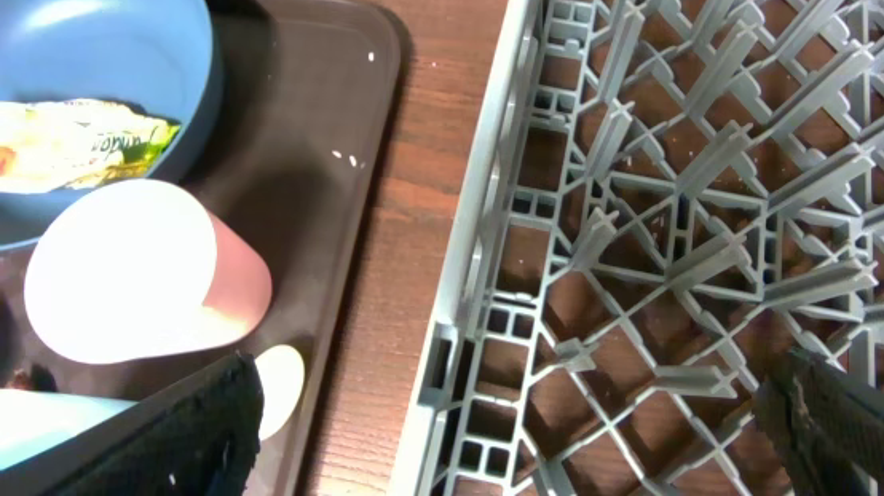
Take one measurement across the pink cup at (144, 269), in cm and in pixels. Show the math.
Physical size ≈ 7.6 cm
Endpoints: (132, 180), (157, 355)
Apparent size = √((157 − 132)² + (355 − 180)²) = 177 px
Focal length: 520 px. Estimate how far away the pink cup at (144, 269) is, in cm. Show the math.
Depth = focal length × physical size ÷ apparent size = 520 × 7.6 ÷ 177 = 22.3 cm
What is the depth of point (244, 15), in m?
0.35
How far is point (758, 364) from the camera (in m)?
0.28
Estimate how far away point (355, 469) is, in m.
0.27
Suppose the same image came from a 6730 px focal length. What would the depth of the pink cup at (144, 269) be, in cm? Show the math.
Depth = focal length × physical size ÷ apparent size = 6730 × 7.6 ÷ 177 = 289.0 cm
